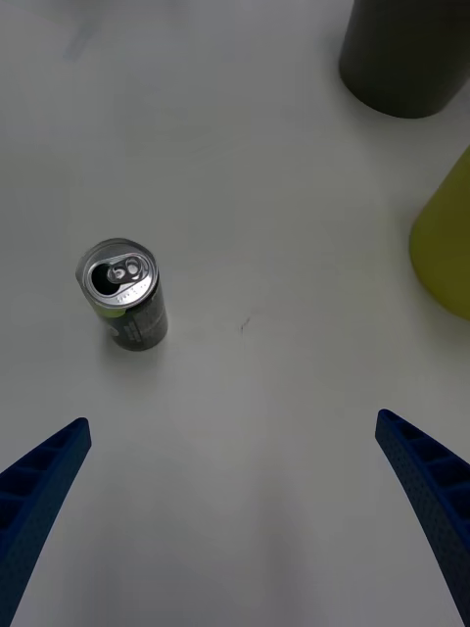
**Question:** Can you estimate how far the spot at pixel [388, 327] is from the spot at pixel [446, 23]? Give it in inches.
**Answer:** 11.6 inches

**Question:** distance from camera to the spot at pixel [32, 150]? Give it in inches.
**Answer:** 15.4 inches

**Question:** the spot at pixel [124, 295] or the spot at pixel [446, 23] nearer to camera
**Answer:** the spot at pixel [124, 295]

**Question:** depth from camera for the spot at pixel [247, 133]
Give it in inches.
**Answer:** 17.0 inches

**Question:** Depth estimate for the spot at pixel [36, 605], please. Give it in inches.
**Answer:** 10.2 inches

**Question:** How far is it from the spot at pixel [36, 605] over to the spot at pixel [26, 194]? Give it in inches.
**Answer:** 13.5 inches

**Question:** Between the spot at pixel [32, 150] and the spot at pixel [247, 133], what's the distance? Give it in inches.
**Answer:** 9.0 inches

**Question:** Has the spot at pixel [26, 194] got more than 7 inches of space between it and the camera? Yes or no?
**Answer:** yes

